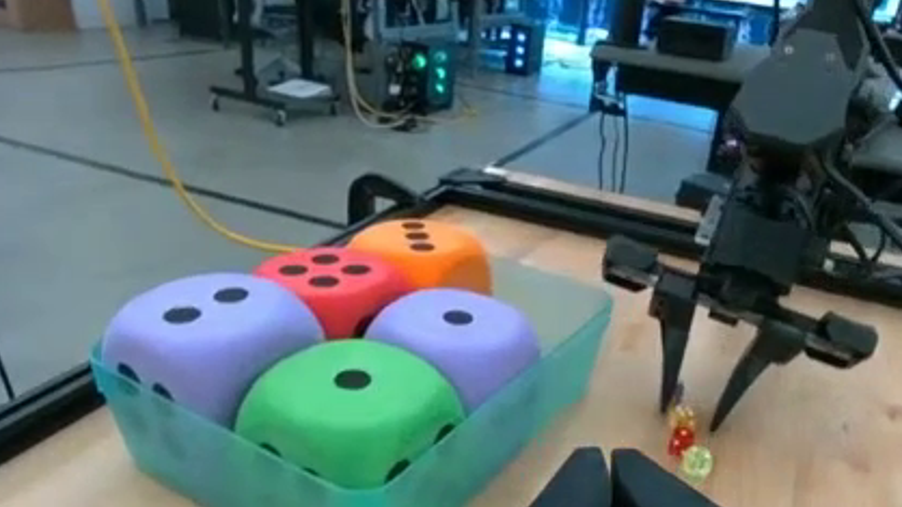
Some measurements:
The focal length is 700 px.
Planning a pinch grasp: is the purple die at (214, 324) narrower than the 4 cm finger gap? No.
How much jaw opening does the green die at (352, 406) require in centimetres? Number only. 7.8
Guess how far the purple die at (214, 324) is from the lens. (Unit: centimetres) Number only. 31.9
